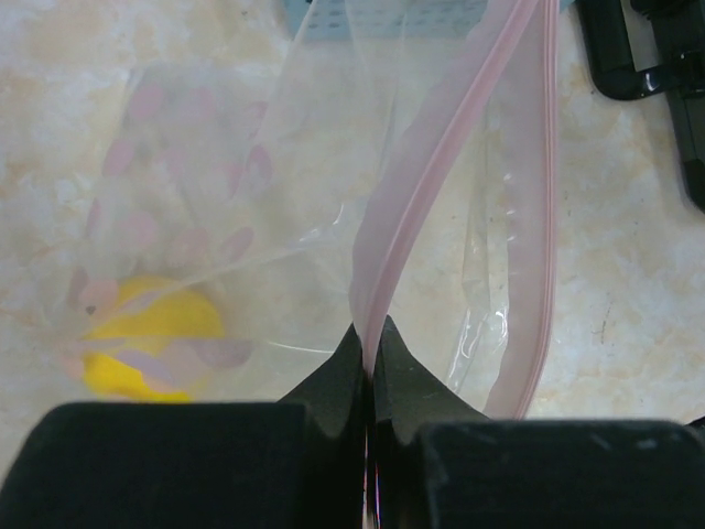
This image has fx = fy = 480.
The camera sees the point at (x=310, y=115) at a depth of 34 cm.
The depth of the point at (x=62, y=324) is 32 cm.
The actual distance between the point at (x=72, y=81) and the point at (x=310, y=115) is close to 16 cm.
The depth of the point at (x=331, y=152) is 33 cm.
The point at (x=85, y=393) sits 32 cm from the camera.
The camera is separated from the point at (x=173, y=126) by 33 cm.
